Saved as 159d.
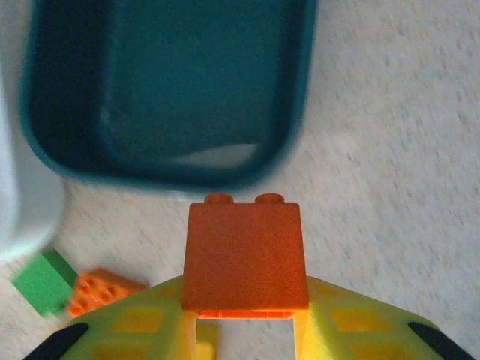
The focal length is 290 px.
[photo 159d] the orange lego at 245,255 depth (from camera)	8 cm
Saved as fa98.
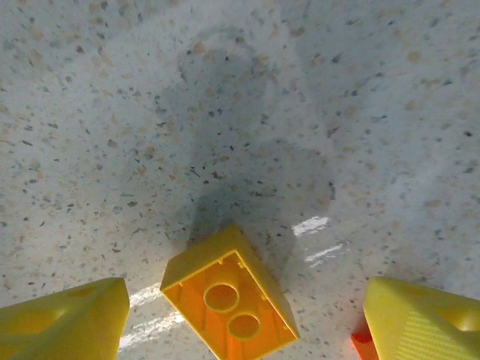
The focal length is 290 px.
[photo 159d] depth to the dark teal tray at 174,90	23 cm
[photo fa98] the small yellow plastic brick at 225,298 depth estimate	11 cm
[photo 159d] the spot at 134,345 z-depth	6 cm
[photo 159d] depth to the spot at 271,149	21 cm
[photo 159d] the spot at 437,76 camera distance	22 cm
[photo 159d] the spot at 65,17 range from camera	19 cm
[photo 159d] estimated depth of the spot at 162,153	23 cm
